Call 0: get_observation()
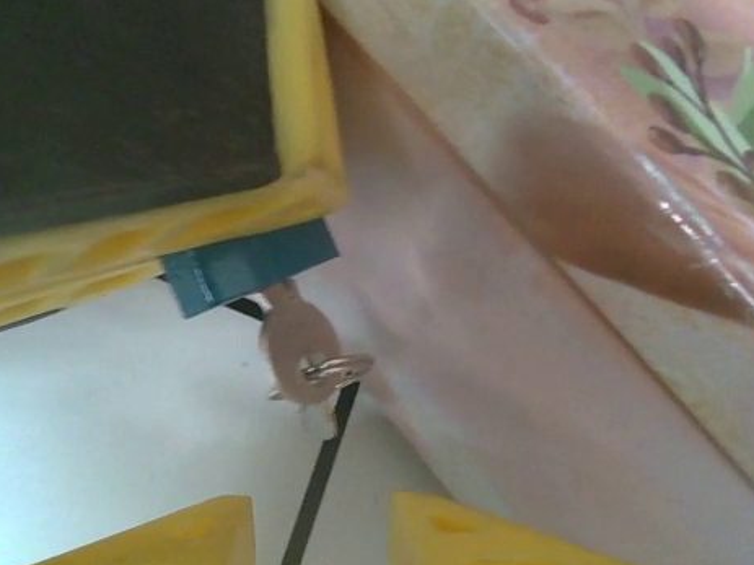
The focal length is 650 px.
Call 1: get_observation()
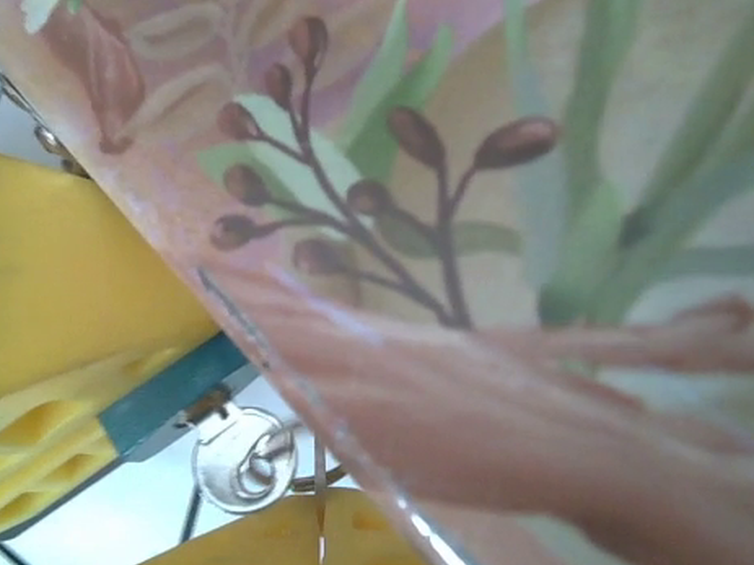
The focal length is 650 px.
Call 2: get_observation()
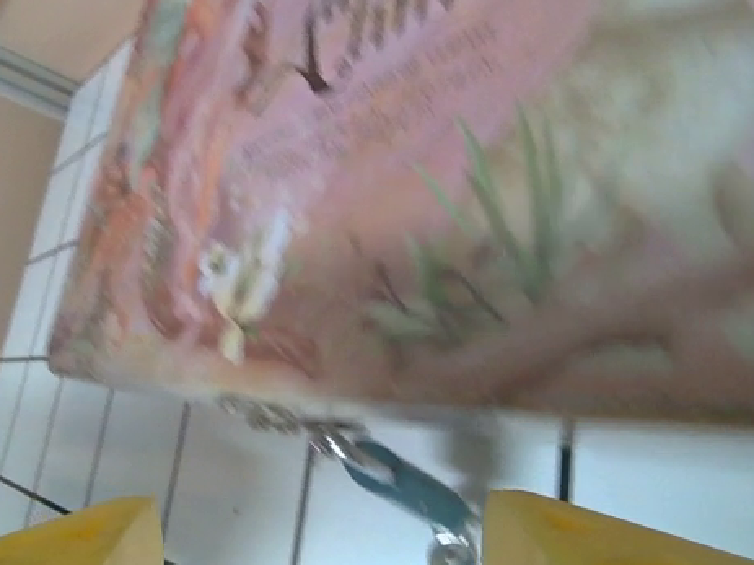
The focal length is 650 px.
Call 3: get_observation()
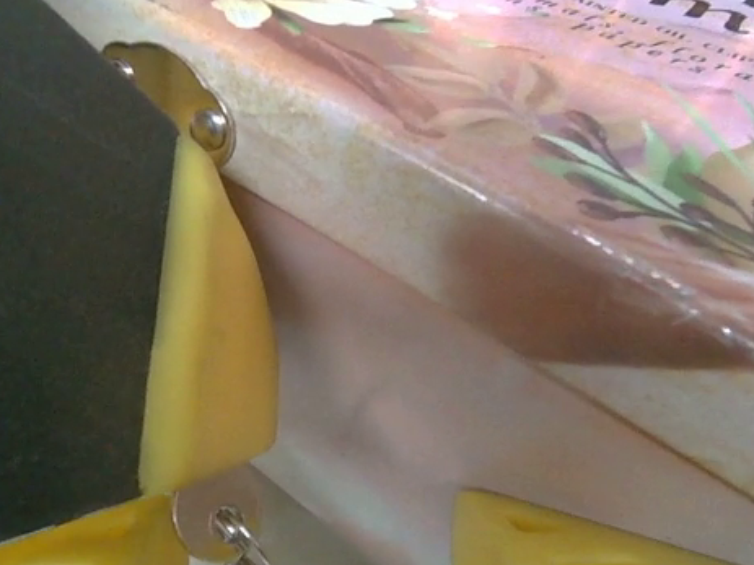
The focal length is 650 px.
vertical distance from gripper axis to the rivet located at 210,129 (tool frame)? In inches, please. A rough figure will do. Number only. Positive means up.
+2
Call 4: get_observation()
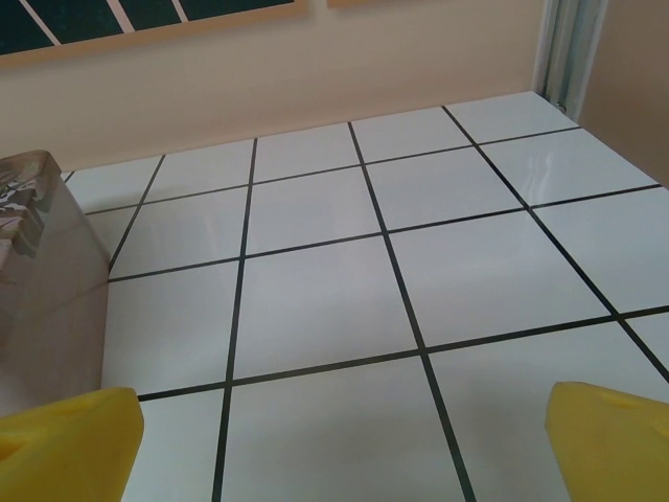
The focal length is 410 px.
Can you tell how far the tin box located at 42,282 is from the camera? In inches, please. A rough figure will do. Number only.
8
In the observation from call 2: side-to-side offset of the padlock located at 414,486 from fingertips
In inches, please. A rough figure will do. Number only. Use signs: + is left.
-1
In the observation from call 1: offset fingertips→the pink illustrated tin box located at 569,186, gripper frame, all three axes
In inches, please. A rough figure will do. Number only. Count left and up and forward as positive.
-1, +2, -1
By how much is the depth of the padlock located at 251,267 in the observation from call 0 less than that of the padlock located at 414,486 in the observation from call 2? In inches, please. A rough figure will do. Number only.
3
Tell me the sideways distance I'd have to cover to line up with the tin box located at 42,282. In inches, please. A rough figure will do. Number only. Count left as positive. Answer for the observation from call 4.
+6
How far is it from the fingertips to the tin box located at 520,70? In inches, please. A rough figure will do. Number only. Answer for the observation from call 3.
3
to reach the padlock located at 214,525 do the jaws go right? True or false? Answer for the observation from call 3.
false
